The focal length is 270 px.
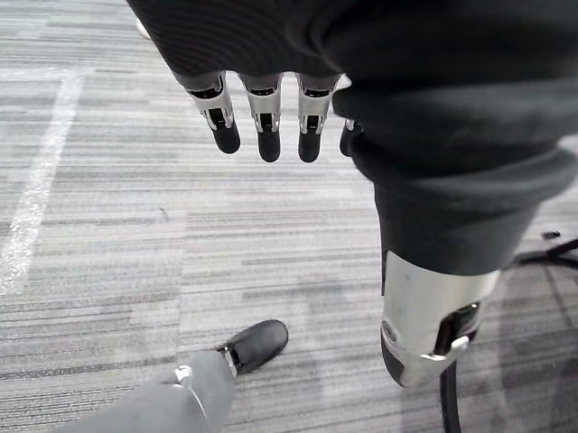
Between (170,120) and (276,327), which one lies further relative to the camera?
(170,120)

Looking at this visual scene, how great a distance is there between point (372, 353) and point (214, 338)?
30.0 cm

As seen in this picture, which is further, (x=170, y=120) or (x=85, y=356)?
(x=170, y=120)

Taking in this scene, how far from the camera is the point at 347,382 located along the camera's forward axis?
501 millimetres

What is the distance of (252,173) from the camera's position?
673 mm

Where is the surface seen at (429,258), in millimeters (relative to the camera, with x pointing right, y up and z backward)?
(40, -10, -82)

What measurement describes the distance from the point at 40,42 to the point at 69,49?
0.098 meters

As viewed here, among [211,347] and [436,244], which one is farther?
[211,347]

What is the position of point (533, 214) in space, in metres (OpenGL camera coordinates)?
(0.061, 0.003, -0.071)

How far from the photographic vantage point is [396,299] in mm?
100

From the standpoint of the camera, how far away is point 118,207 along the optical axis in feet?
1.938

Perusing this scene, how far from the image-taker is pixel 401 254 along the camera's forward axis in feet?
0.287

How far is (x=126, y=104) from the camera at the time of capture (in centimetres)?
72.6

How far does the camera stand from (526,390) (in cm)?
52.3

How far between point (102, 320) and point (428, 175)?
1.986ft

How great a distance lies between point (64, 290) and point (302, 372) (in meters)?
0.467

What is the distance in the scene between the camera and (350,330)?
21.15 inches

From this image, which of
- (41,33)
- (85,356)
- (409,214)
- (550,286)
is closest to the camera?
(409,214)

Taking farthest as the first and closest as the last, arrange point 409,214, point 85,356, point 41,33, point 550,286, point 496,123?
point 41,33 → point 550,286 → point 85,356 → point 409,214 → point 496,123

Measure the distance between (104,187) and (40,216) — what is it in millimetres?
130

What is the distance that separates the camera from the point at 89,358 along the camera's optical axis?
0.468 metres

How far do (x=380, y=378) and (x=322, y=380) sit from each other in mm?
109

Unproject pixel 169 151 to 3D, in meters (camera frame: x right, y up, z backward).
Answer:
(-0.315, 0.182, -0.673)
